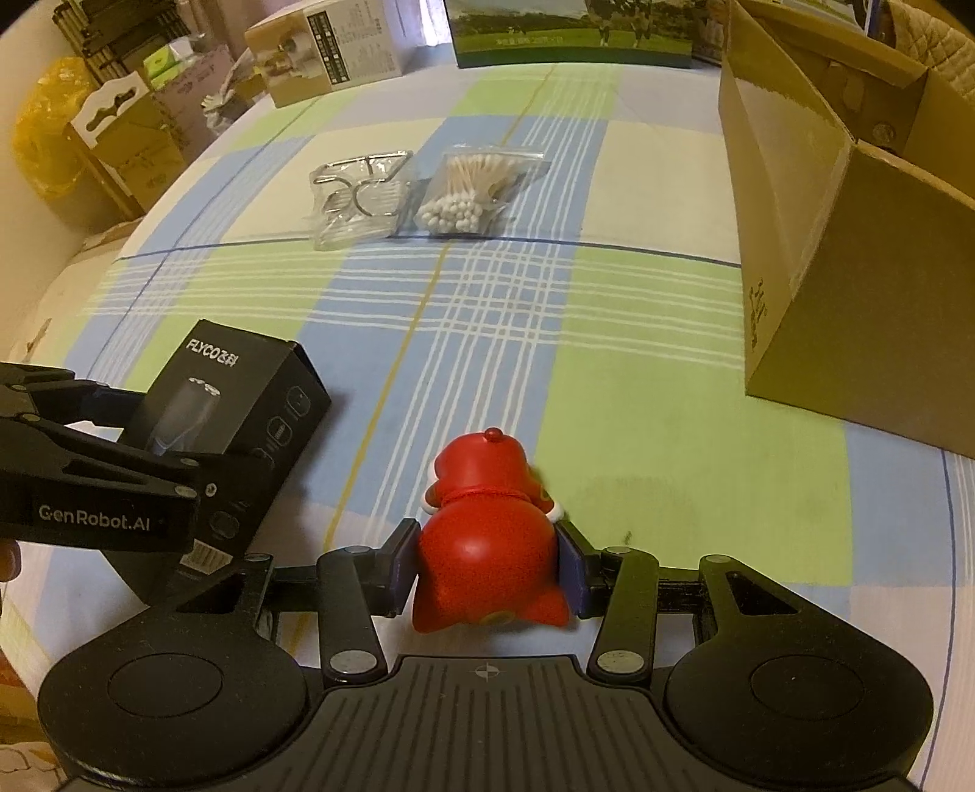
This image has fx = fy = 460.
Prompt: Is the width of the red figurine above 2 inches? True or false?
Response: false

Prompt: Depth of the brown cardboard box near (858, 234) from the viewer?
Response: 3.7 inches

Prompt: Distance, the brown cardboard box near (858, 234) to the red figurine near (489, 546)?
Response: 5.7 inches

